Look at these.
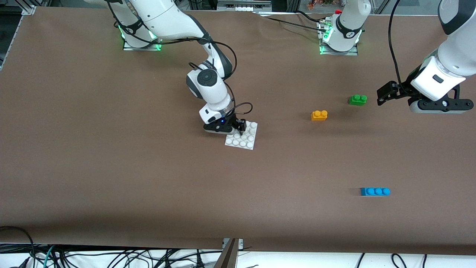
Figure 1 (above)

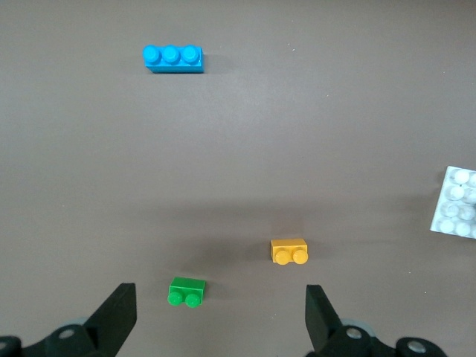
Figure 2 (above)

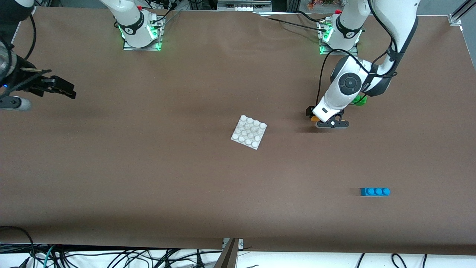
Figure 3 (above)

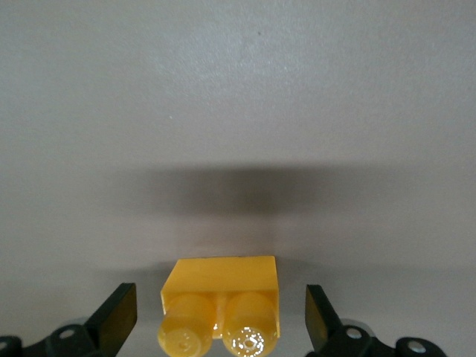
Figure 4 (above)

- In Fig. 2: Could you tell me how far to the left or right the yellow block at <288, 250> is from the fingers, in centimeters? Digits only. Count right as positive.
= +9.7
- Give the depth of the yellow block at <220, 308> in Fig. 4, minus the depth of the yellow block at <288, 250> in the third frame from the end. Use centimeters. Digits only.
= -36.9
